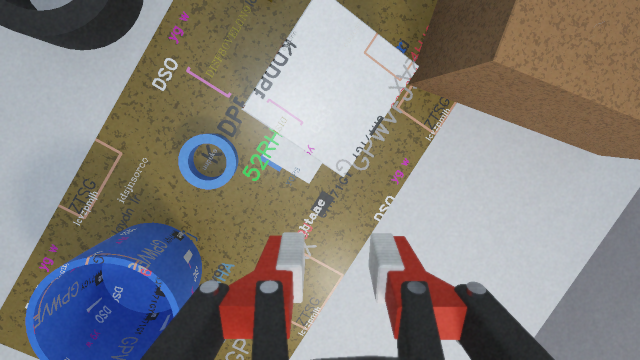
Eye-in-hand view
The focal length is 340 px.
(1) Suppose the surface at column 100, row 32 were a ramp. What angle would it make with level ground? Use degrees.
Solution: 90°.
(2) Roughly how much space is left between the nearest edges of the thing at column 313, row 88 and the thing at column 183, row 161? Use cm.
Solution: 3.2 centimetres.
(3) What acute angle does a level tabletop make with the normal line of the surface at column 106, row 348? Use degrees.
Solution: 2°.
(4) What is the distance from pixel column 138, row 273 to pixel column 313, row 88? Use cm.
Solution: 23.3 centimetres.
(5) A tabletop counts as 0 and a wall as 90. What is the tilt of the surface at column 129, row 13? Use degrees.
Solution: 90°.
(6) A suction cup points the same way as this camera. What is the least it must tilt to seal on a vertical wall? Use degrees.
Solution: 78°.
